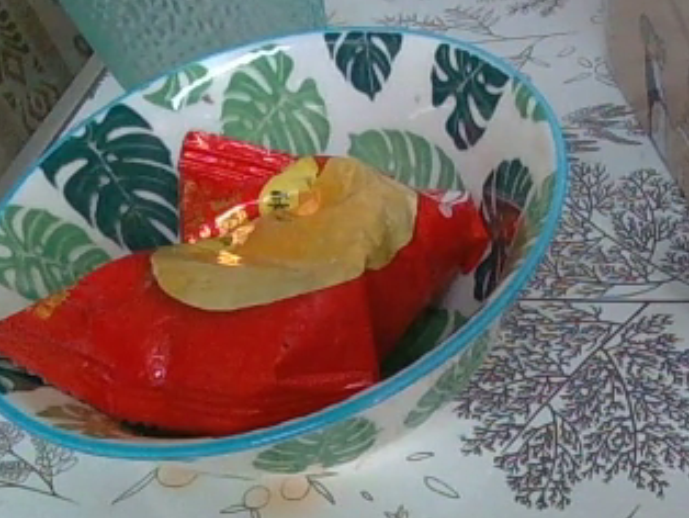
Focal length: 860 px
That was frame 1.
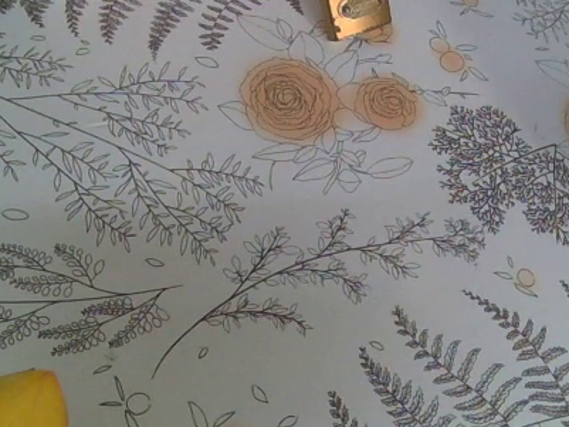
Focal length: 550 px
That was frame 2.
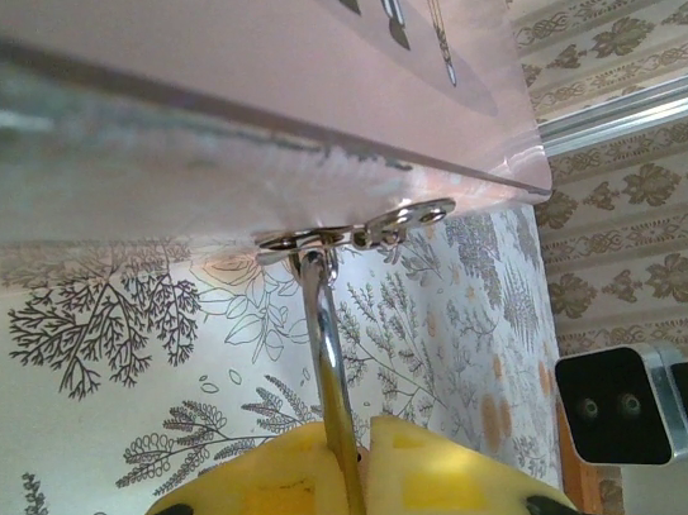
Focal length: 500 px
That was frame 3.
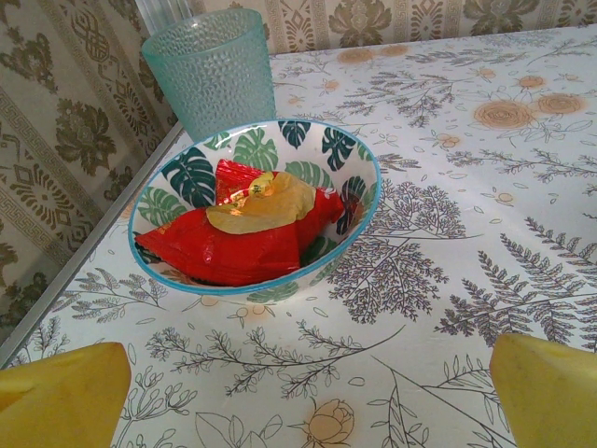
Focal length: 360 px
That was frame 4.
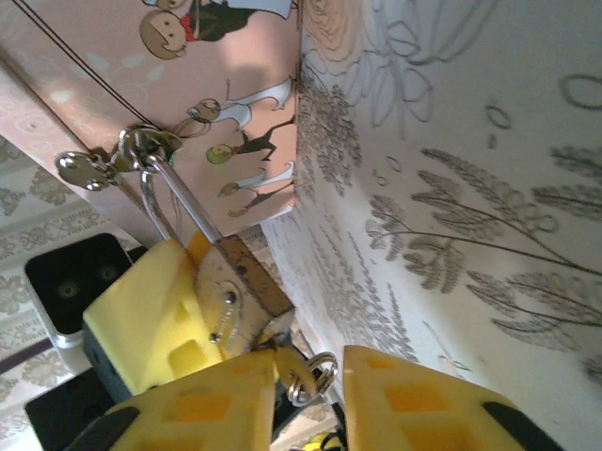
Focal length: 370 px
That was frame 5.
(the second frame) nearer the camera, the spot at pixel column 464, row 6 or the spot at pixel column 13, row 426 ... the spot at pixel column 13, row 426
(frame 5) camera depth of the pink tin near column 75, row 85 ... 0.090 metres
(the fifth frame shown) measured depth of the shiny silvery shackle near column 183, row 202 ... 0.103 metres
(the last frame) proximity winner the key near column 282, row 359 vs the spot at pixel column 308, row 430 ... the key near column 282, row 359
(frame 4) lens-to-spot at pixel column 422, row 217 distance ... 0.218 metres
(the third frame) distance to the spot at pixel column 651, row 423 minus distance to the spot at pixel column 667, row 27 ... -0.438 metres
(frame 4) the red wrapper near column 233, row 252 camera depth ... 0.157 metres
